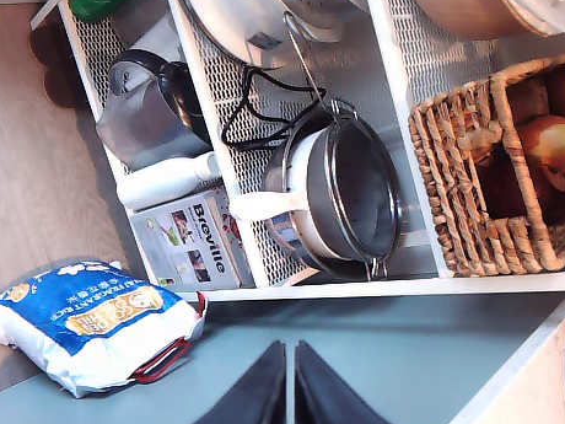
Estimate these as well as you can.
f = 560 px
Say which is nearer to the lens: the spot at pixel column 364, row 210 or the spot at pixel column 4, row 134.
the spot at pixel column 364, row 210
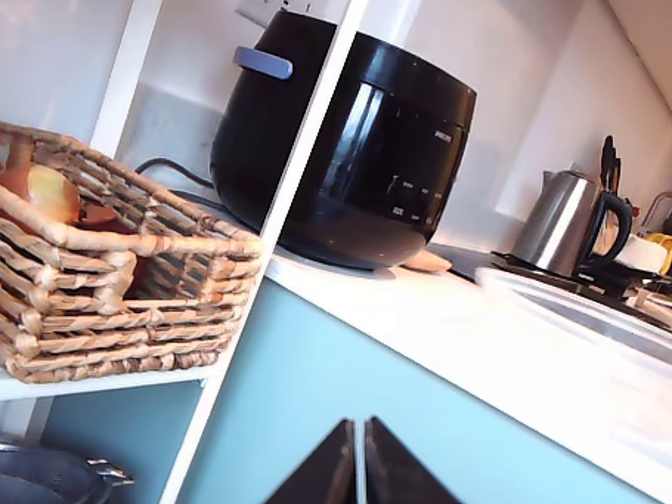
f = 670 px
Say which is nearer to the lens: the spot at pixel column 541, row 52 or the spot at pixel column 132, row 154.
the spot at pixel column 132, row 154
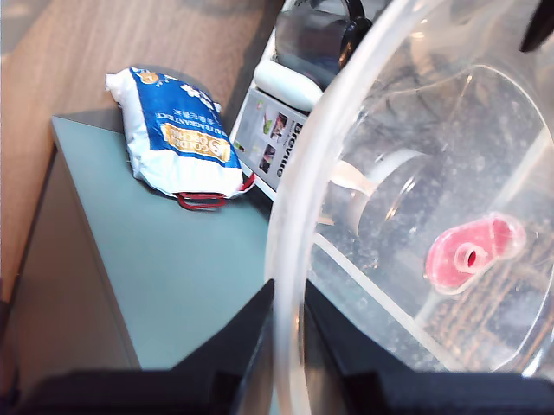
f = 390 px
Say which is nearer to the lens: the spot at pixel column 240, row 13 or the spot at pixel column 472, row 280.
the spot at pixel column 472, row 280
